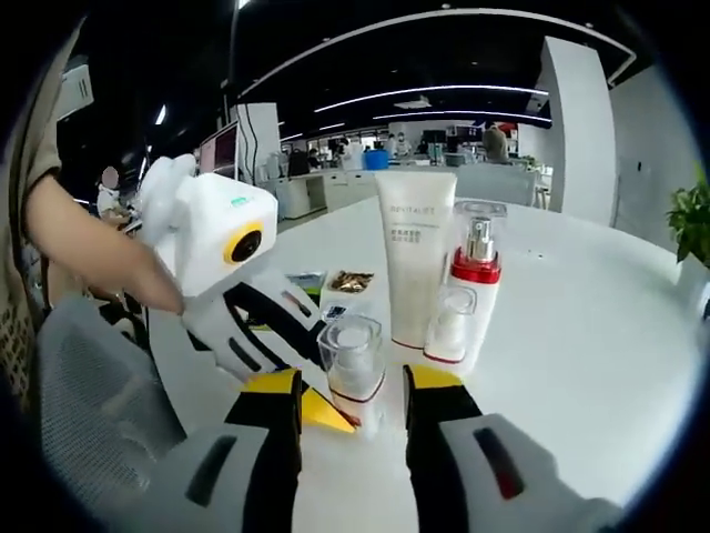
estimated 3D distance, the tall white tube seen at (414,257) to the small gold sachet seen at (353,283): 22.5 cm
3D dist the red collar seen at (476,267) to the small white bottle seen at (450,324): 4.7 cm
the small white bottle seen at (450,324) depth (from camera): 12.4 cm
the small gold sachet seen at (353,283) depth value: 38.9 cm
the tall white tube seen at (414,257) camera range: 17.2 cm
